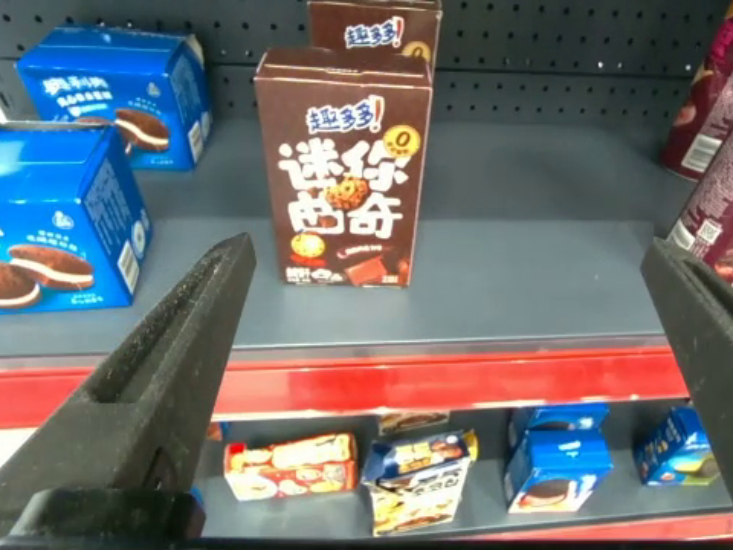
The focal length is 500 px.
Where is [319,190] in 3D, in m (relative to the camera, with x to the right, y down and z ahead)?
(-0.027, -0.050, 0.299)

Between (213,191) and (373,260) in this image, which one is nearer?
(373,260)

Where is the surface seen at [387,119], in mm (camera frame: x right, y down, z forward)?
(12, -83, 267)

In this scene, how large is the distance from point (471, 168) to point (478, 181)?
18mm

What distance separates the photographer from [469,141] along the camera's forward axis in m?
0.499

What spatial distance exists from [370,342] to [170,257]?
0.532ft

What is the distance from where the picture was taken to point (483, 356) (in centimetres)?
32.5

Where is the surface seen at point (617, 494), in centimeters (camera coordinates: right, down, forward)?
(35.6, 31.1, 67.1)

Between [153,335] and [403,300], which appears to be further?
[403,300]

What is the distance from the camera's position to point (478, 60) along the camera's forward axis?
0.487 m

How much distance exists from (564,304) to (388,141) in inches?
7.04

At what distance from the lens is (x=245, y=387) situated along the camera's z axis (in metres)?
0.321

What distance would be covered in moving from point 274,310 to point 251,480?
1.173 ft

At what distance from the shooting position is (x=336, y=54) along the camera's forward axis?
0.278 meters

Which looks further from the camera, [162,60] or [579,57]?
[579,57]

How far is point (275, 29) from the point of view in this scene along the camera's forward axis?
45.9 cm

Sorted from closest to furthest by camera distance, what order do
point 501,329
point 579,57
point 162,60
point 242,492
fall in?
point 501,329 < point 162,60 < point 579,57 < point 242,492

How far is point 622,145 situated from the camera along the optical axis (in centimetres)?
50.4

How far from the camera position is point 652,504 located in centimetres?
66.0

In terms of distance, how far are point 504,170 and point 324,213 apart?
0.230m

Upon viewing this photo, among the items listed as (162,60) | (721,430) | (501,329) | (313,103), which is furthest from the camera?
(162,60)

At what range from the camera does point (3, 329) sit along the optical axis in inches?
12.87
